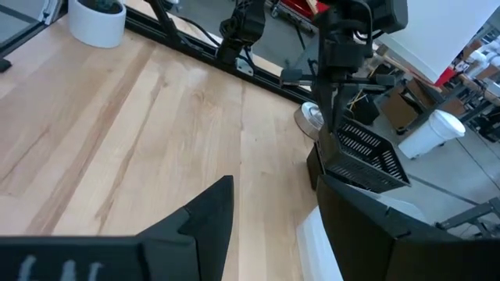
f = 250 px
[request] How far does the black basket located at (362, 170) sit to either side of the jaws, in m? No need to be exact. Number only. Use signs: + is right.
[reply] 0.17
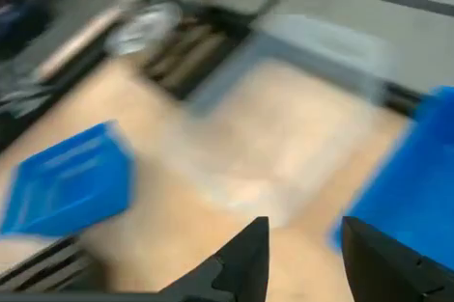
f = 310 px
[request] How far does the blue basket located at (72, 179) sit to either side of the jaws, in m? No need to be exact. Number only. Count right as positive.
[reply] -0.30
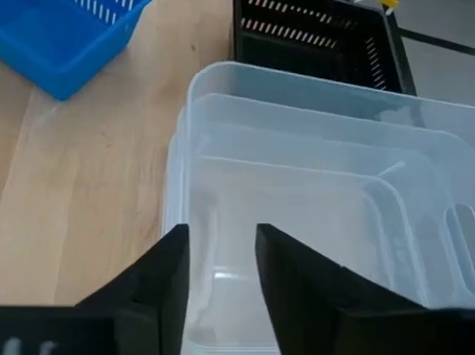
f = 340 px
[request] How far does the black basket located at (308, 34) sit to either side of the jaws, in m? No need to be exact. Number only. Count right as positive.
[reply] 0.11
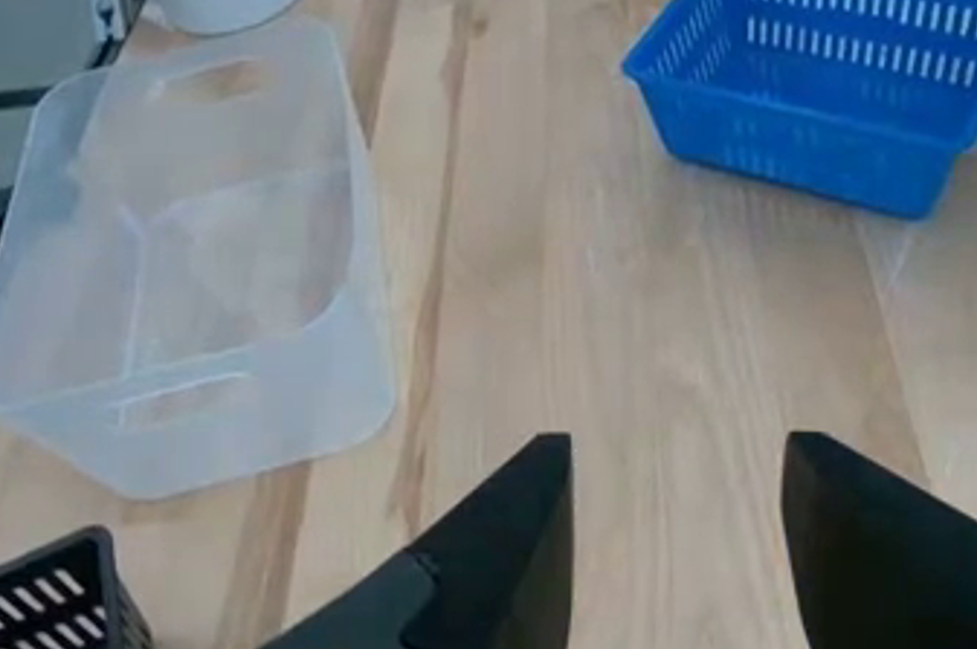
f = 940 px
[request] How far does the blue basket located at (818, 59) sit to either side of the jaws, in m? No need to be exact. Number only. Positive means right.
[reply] 0.11
